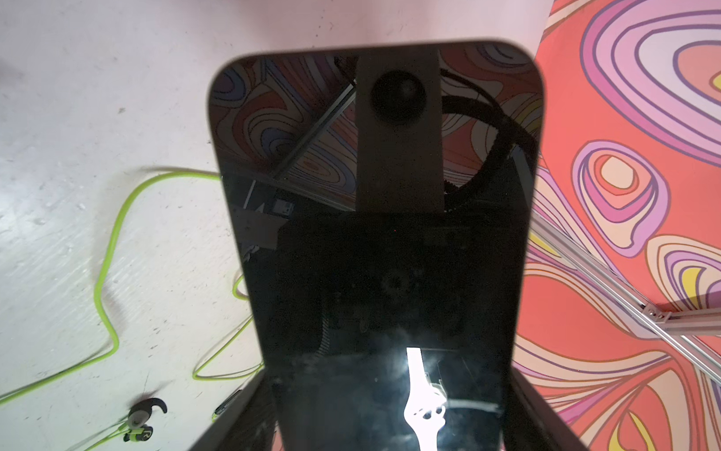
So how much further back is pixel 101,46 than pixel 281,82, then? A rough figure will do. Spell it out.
thirty-four millimetres
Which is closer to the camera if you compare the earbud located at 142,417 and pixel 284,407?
pixel 284,407
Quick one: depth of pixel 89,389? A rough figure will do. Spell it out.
two hundred eight millimetres
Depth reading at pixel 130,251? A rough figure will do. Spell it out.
one hundred sixty-three millimetres
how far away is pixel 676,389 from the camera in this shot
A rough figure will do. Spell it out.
five hundred fifty-nine millimetres
